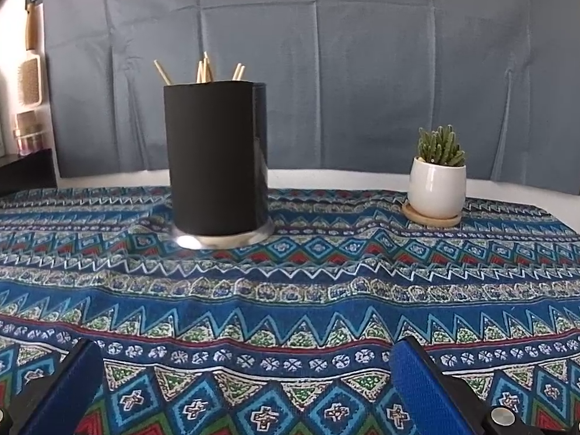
which is tinier in reality, the small potted cactus near (439, 169) or the black holder near (215, 122)? -> small potted cactus
To get the black holder near (215, 122) over to the small potted cactus near (439, 169), would it have to go right or left in the image? -> right
